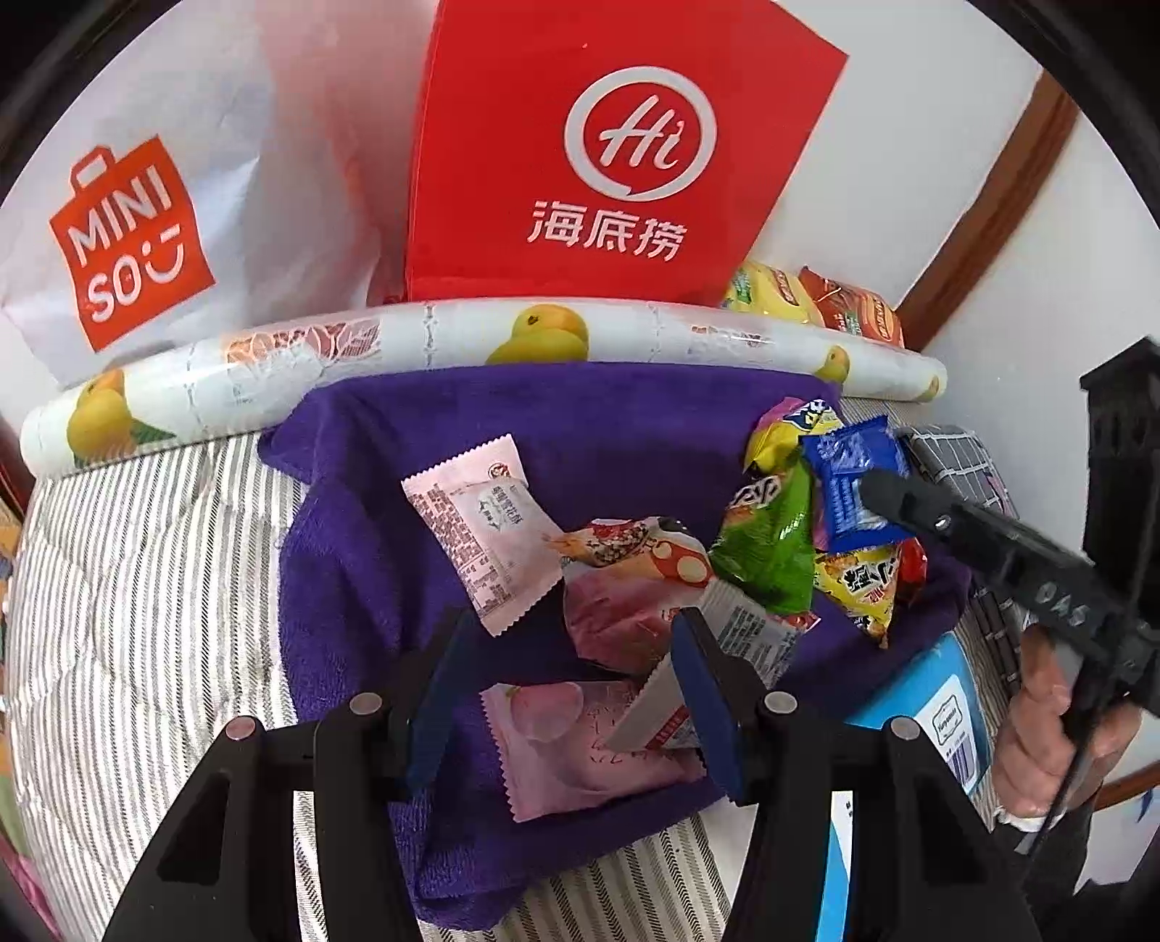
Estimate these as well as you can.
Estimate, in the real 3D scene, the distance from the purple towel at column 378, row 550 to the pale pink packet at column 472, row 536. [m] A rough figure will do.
Looks like 0.04 meters.

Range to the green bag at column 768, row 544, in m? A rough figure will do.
Maybe 0.19 meters.

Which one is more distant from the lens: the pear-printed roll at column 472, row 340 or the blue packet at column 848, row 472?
Probably the pear-printed roll.

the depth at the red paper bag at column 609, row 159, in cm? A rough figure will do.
Depth: 18 centimeters.

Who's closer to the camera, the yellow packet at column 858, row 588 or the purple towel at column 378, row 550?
It looks like the purple towel is nearer.

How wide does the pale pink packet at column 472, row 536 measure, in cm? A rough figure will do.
Maybe 4 centimeters.

